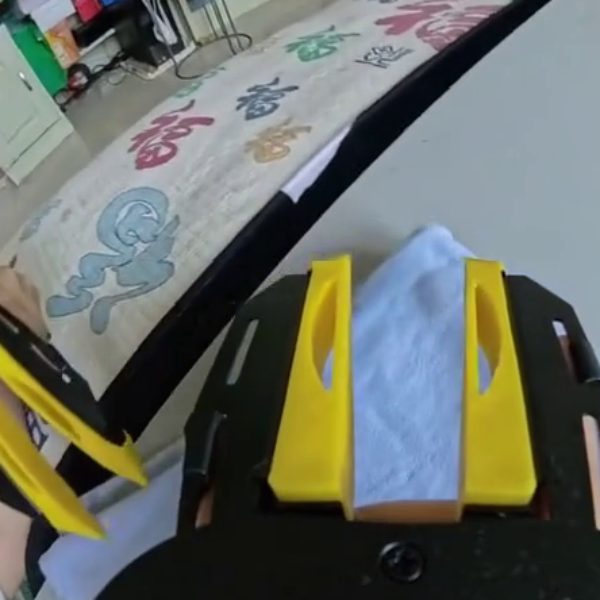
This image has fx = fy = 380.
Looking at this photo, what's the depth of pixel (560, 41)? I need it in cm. About 34.0 cm.
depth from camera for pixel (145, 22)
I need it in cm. Close to 175.3 cm.
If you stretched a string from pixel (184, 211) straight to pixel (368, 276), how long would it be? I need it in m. Best guess: 0.212 m.
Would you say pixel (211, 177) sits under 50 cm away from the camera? Yes
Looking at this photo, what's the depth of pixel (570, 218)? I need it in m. 0.226 m, roughly.
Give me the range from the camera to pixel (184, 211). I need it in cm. I'd say 37.2 cm.
